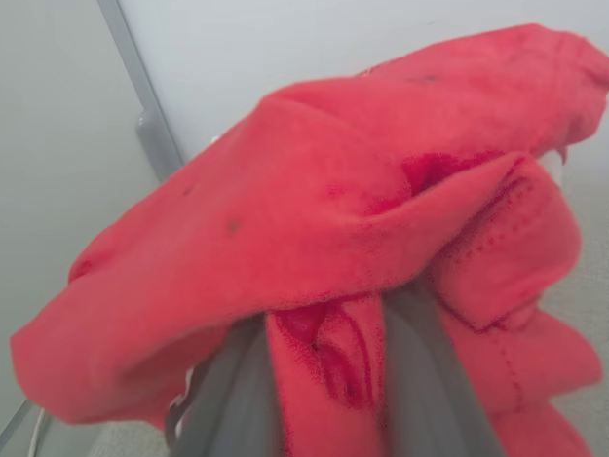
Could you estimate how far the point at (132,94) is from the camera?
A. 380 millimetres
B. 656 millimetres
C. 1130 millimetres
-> B
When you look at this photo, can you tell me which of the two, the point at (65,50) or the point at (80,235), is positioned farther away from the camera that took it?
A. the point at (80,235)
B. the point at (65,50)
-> A
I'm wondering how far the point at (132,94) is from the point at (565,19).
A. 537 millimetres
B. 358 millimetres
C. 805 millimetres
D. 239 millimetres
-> A
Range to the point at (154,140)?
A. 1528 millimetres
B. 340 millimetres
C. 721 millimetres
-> C
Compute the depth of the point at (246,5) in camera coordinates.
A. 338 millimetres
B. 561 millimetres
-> B
